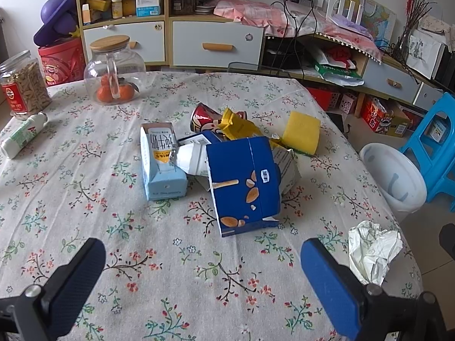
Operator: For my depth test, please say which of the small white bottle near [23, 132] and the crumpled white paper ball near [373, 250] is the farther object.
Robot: I'd go with the small white bottle.
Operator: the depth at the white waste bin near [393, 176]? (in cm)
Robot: It's about 43.3 centimeters away.
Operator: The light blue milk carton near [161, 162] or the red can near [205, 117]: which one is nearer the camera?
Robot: the light blue milk carton
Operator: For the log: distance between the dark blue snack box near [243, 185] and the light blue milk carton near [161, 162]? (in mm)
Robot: Somewhere around 108 millimeters.
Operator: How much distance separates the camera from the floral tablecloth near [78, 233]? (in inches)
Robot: Approximately 9.5 inches.
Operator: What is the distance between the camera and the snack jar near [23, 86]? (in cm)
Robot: About 37.0 centimeters.
